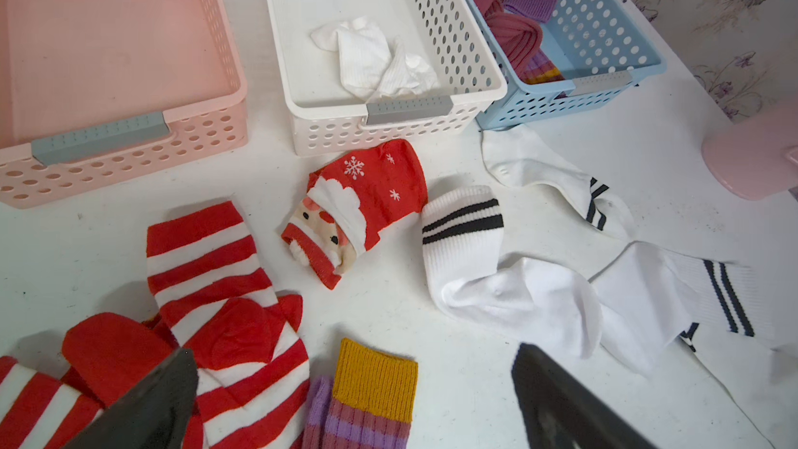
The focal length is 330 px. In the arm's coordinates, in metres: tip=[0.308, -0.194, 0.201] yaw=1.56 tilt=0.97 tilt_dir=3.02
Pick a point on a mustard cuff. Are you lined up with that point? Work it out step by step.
Mustard cuff: pixel (366, 405)
Spot straight below the gripper: (319, 365)
Offset right in the image ~ 0.035 m
Offset up in the image ~ -0.025 m
Image right, in the arm's axes = (cos(yaw), sin(yaw)) = (cos(1.56), sin(1.56)) = (0.011, 1.000)
Image up, in the arm's axes = (-sin(yaw), cos(yaw)) = (-1.000, 0.011)
Move = offset right * image right + offset up * image up = 0.035 * (0.011, 1.000) + (-0.025) * (-1.000, 0.011) = (0.025, 0.035) m
Target = tip + move = (0.308, -0.194) + (0.025, 0.035) = (0.333, -0.159) m
Distance to move = sqrt(0.025**2 + 0.035**2) = 0.043 m
Lined up (within 0.02 m)? 0.043 >= 0.02, so no
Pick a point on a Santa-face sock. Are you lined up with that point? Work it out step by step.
Santa-face sock: pixel (360, 204)
Spot straight below the gripper: (319, 365)
Offset right in the image ~ 0.031 m
Offset up in the image ~ 0.122 m
Image right, in the arm's axes = (cos(yaw), sin(yaw)) = (cos(1.56), sin(1.56)) = (0.011, 1.000)
Image up, in the arm's axes = (-sin(yaw), cos(yaw)) = (-1.000, 0.011)
Move = offset right * image right + offset up * image up = 0.031 * (0.011, 1.000) + 0.122 * (-1.000, 0.011) = (-0.122, 0.032) m
Target = tip + move = (0.308, -0.194) + (-0.122, 0.032) = (0.186, -0.162) m
Distance to move = sqrt((-0.122)**2 + 0.032**2) = 0.126 m
Lined up (within 0.02 m)? 0.126 >= 0.02, so no
